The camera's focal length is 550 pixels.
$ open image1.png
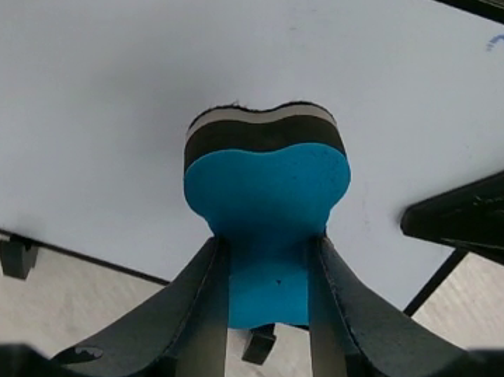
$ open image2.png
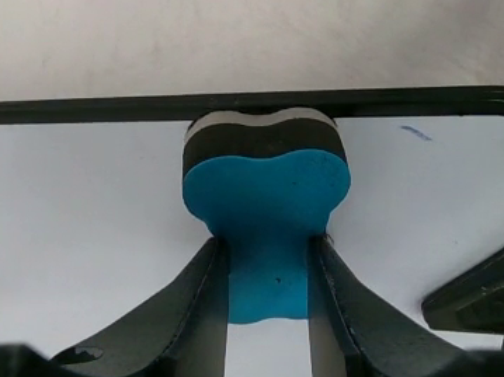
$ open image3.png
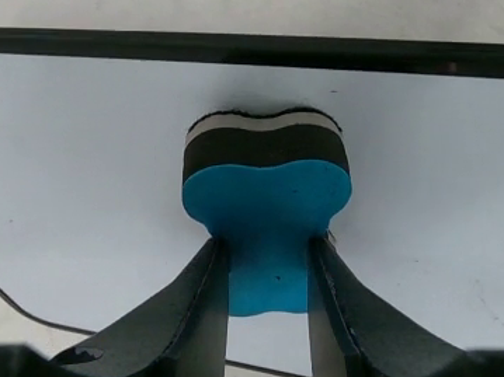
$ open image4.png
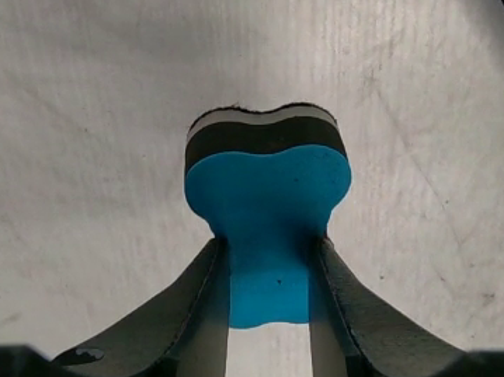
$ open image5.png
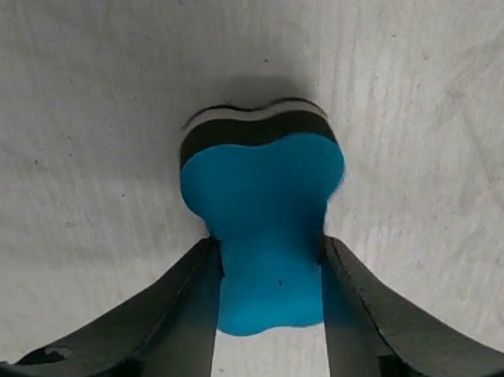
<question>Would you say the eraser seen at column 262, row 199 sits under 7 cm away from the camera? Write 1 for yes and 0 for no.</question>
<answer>0</answer>
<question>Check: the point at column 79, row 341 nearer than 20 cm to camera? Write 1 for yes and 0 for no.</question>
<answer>1</answer>
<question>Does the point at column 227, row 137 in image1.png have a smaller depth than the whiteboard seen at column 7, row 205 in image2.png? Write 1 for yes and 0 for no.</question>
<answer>1</answer>
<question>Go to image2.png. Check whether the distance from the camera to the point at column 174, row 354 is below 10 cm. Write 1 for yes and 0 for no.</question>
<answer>1</answer>
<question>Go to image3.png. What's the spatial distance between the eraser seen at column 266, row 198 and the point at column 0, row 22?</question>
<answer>28 cm</answer>
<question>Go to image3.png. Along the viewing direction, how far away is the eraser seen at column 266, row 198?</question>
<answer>13 cm</answer>
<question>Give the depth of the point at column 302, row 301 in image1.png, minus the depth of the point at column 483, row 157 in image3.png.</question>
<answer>3 cm</answer>
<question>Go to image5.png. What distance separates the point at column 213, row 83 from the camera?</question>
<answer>15 cm</answer>
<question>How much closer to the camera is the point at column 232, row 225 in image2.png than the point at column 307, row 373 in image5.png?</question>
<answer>8 cm</answer>
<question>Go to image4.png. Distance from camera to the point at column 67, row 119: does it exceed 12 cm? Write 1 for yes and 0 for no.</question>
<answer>1</answer>
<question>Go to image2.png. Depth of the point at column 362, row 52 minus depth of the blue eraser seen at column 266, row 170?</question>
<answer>16 cm</answer>
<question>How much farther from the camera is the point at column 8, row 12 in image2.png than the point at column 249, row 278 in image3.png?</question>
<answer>20 cm</answer>
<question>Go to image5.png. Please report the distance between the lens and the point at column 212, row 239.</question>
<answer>14 cm</answer>
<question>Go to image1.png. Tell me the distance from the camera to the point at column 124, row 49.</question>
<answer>21 cm</answer>
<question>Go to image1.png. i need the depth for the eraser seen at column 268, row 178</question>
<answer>13 cm</answer>
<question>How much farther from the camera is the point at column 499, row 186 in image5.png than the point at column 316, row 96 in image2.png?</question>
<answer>3 cm</answer>
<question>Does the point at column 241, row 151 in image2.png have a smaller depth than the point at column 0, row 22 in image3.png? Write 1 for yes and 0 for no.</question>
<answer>1</answer>
